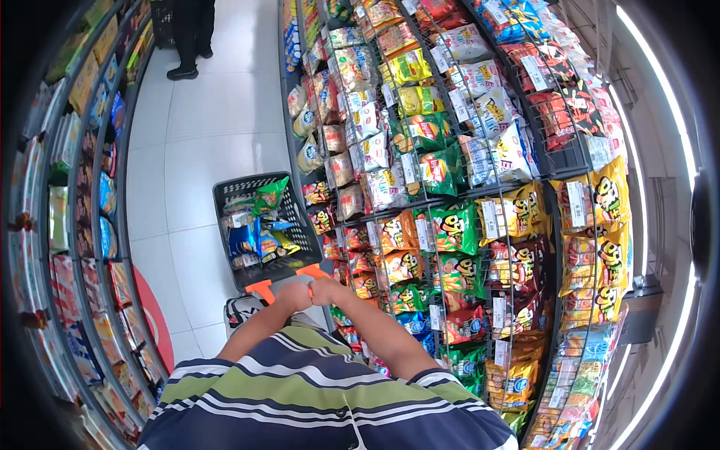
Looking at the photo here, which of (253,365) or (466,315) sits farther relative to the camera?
(466,315)

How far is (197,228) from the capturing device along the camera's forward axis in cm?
116.0

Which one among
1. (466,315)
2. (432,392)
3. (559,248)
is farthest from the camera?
(466,315)

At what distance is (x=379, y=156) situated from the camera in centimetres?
90.3

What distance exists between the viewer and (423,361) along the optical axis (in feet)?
1.111

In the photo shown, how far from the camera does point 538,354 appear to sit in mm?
550

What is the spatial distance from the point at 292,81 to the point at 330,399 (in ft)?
6.332

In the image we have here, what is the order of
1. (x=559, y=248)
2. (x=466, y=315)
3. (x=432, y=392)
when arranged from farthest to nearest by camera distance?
(x=466, y=315)
(x=559, y=248)
(x=432, y=392)

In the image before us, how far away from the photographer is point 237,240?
91.9cm

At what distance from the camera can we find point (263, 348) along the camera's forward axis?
32.5cm

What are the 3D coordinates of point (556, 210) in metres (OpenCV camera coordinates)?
(0.501, -0.041, 0.426)

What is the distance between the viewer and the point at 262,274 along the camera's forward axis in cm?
90.9

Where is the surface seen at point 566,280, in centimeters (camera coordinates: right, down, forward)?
(52.3, 13.6, 39.3)

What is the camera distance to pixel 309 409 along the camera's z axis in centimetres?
19.4

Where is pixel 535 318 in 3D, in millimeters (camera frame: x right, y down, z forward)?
(559, 290, 528)

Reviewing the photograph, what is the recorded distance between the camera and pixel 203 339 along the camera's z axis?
1.067m

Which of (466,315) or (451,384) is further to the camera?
(466,315)

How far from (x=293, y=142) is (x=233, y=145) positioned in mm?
424

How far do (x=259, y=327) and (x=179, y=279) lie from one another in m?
1.130

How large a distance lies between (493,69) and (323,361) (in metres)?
0.947

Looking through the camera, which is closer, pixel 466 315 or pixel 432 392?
pixel 432 392

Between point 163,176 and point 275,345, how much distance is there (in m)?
1.385

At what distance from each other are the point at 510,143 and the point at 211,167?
1532 millimetres
